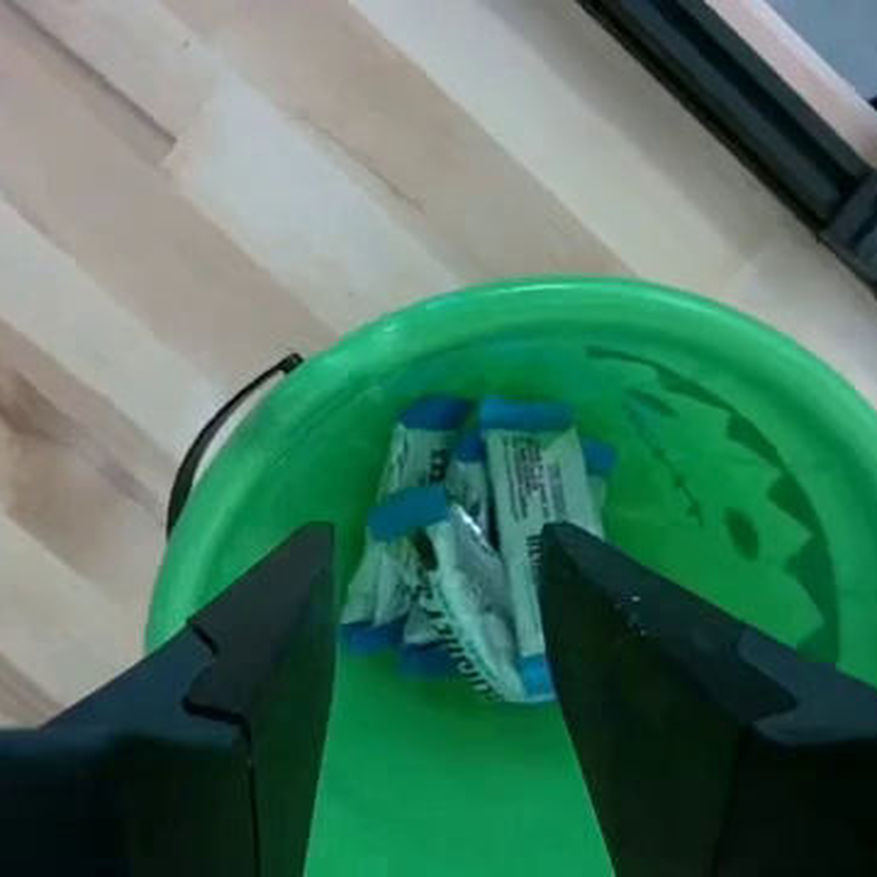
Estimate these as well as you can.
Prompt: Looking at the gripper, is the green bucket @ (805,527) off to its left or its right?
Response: right

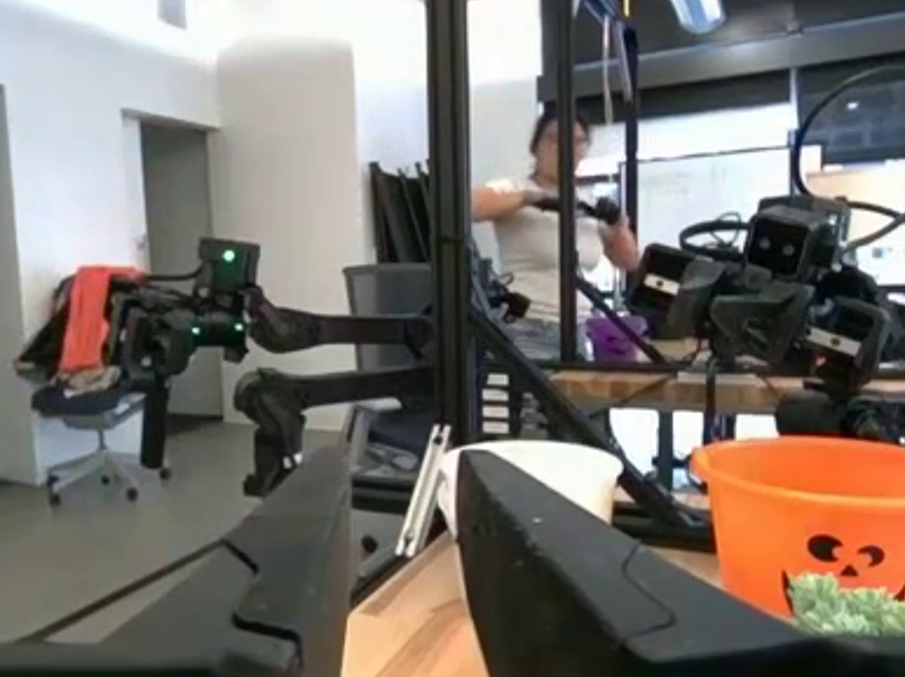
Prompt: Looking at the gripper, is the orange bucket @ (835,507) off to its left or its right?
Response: right

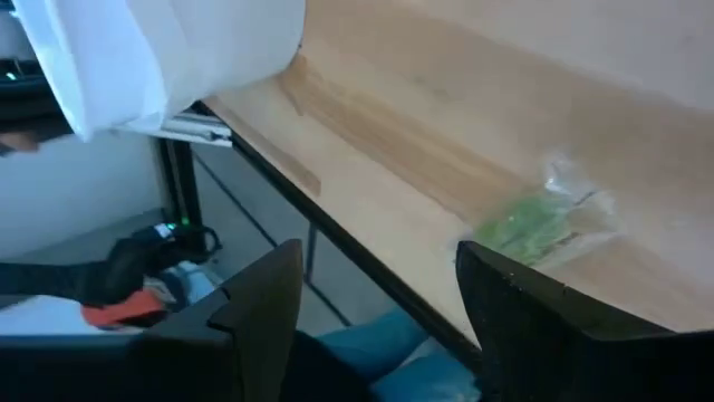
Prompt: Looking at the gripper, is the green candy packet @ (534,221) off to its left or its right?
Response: right

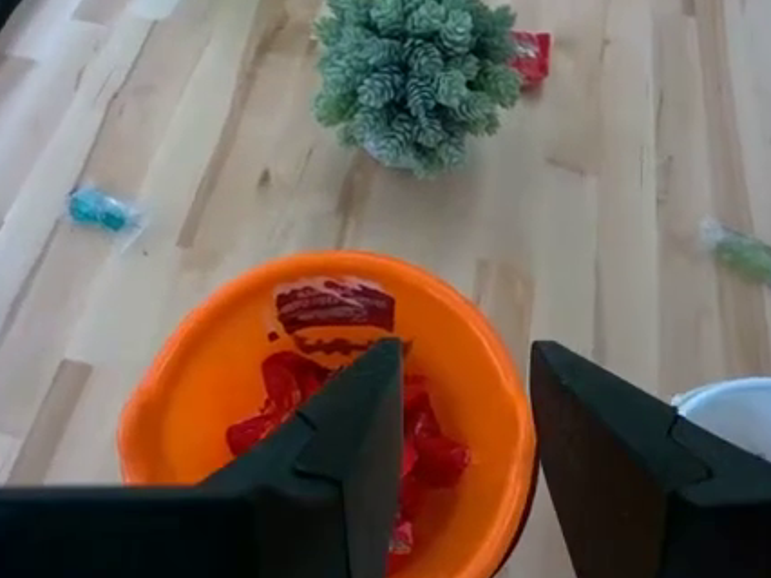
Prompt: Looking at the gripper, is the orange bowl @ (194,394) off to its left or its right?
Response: left

